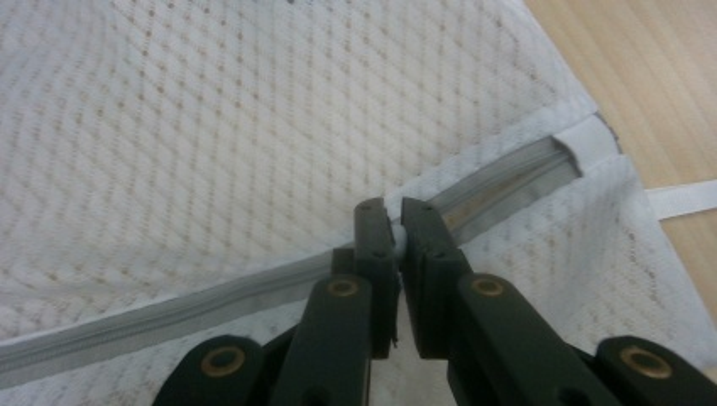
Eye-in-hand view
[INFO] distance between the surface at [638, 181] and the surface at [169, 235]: 0.17 meters
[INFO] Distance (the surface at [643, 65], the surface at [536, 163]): 0.06 meters
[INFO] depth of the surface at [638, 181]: 0.14 meters
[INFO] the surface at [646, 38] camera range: 0.15 meters
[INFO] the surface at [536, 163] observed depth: 0.14 meters
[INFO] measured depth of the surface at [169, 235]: 0.13 meters
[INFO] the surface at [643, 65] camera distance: 0.15 meters
